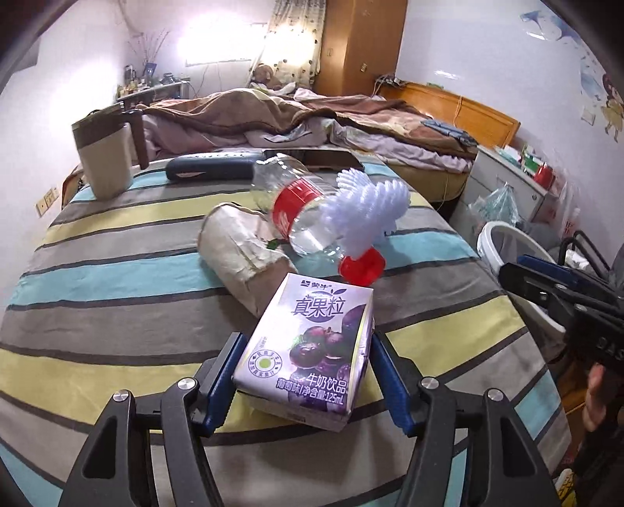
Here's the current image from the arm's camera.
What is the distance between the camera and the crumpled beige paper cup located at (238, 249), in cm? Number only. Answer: 14.8
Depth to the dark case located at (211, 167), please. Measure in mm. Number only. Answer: 279
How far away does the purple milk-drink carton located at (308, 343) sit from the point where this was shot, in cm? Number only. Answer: 10.1
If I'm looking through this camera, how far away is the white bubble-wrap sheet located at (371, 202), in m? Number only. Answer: 0.127
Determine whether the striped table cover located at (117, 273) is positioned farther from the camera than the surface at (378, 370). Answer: yes
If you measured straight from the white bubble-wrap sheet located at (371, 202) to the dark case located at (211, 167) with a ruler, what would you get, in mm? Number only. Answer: 246
